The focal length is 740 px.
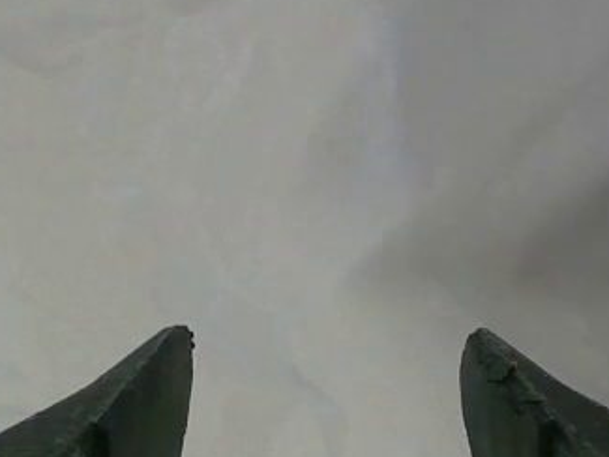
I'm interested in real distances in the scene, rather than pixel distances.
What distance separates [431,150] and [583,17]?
4.5cm

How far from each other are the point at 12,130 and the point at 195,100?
0.259 feet

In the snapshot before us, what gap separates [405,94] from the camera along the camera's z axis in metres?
0.172

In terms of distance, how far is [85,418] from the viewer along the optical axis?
9.6 cm

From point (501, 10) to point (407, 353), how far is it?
0.093 m

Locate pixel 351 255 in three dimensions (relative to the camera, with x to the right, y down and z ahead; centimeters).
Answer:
(1.3, 0.7, 19.6)

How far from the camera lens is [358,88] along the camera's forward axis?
0.581 feet

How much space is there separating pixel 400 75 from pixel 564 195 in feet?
0.152

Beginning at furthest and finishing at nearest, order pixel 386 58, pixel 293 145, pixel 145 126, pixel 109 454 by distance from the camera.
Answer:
pixel 145 126
pixel 293 145
pixel 386 58
pixel 109 454

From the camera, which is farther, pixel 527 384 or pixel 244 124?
pixel 244 124

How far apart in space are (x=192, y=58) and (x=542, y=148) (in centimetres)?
9.4

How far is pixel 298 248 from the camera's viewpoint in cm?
20.4

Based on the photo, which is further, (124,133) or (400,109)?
(124,133)

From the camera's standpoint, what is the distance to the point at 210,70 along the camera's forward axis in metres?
0.196

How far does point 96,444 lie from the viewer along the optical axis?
89mm

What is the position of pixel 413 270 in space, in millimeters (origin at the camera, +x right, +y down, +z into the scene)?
(28, 11, 189)

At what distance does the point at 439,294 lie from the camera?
18.7cm

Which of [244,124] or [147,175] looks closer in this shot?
[244,124]

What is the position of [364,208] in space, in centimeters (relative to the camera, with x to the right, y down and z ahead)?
(1.6, -0.5, 18.9)

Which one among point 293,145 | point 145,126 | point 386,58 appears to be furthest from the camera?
point 145,126

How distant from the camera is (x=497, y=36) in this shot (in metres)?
0.157

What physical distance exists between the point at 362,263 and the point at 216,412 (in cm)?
8.9

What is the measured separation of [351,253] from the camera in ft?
0.643
